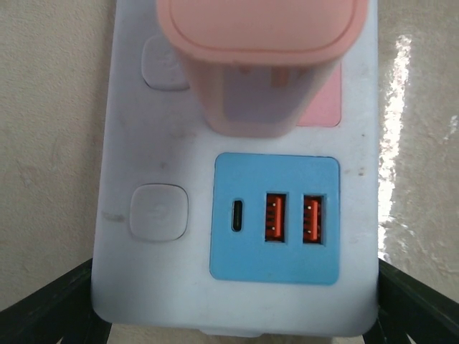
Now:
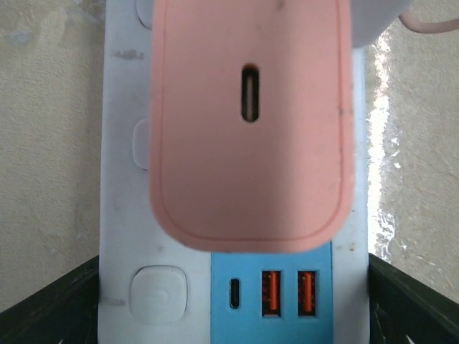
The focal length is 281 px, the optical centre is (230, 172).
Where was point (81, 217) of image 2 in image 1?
[58, 151]
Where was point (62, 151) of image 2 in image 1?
[46, 88]
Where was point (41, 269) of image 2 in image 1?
[15, 198]
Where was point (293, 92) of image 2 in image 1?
out of view
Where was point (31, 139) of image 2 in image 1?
[19, 74]
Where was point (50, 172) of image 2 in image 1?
[33, 106]
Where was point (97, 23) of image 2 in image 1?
out of view
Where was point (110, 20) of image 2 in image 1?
out of view
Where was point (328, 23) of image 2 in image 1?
out of view
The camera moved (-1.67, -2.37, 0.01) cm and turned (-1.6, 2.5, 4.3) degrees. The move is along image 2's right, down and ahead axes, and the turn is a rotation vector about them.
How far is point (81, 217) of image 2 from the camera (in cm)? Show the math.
Same point in image 1: (58, 151)
Lens distortion: small
Without the rotation = (58, 151) rotated by (1.6, -2.5, -4.3) degrees = (39, 156)
Disparity in y = 156 − 217 = -61 px
Pixels from centre = 156 − 172 = -16 px
Depth = (focal length × move down − pixels from centre × move ahead) ÷ disparity = (281 × (-2.37) − (-16) × 0.01) ÷ (-61) = (-665.97 − (-0.16)) ÷ (-61) = -665.81 ÷ (-61) = 10.9 cm
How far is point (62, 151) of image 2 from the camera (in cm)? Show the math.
Same point in image 1: (46, 88)
Lens distortion: small
Without the rotation = (46, 88) rotated by (1.6, -2.5, -4.3) degrees = (20, 92)
Disparity in y = 92 − 151 = -59 px
Pixels from centre = 92 − 172 = -80 px
Depth = (focal length × move down − pixels from centre × move ahead) ÷ disparity = (281 × (-2.37) − (-80) × 0.01) ÷ (-59) = (-665.97 − (-0.8)) ÷ (-59) = -665.17 ÷ (-59) = 11.3 cm
